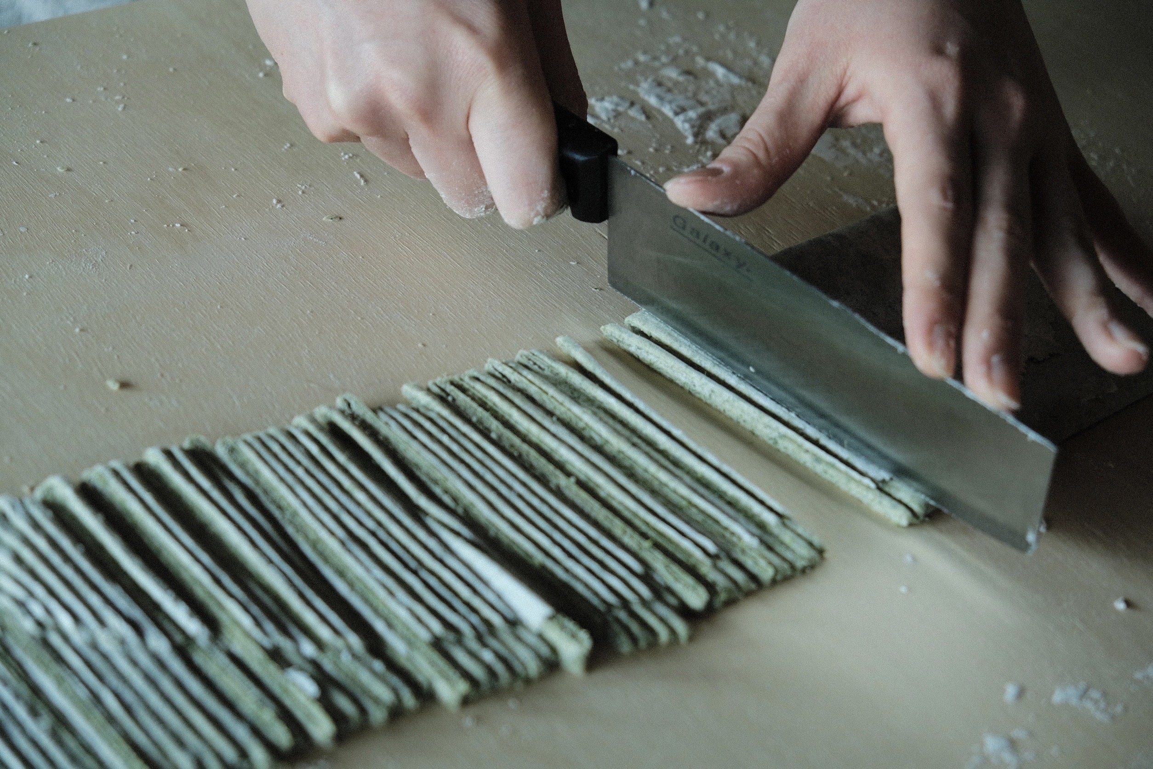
length the steel blade at pixel [827, 358] please
(Unit: inches) A rough figure will do.
Answer: The longest side of the steel blade at pixel [827, 358] is approximately 6 inches.
Where along the depth axis is the steel blade at pixel [827, 358], counting from the camera, in inches? A rough figure will do.
Answer: Relative to the camera, the steel blade at pixel [827, 358] sits at a depth of 20 inches.
